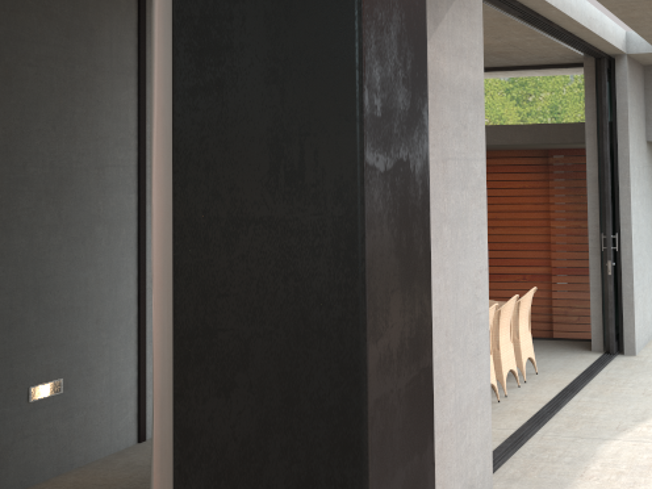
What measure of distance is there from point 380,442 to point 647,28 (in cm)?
1025

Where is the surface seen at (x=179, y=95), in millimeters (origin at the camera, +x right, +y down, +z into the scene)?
(-88, -89, 694)

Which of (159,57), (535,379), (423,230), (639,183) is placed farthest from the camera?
(639,183)

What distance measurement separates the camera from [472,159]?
670 centimetres

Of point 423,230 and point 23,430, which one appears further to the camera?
point 23,430

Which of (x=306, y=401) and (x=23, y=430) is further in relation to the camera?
(x=23, y=430)

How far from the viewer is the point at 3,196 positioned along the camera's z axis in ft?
20.4

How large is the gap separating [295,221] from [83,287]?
6402 millimetres

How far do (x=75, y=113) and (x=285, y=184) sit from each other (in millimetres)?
6315

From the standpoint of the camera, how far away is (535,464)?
26.4 feet

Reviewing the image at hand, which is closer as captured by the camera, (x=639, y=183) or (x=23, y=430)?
(x=23, y=430)

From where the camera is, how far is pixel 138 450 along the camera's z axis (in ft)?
24.0

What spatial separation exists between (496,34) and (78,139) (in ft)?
16.7

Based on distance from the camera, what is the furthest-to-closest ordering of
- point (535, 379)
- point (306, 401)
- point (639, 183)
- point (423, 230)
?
point (639, 183), point (535, 379), point (423, 230), point (306, 401)

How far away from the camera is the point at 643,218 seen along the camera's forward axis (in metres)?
13.5

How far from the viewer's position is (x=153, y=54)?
14.3 ft

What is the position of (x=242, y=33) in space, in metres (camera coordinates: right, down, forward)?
(-0.05, -0.12, 0.68)

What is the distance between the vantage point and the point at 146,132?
7.49 m

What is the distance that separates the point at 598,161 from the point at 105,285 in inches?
283

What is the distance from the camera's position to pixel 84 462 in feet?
22.9

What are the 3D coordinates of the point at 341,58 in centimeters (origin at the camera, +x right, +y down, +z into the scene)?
(1, -11, 65)

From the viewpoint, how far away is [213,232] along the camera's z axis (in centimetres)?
69

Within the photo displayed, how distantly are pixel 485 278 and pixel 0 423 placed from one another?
281cm
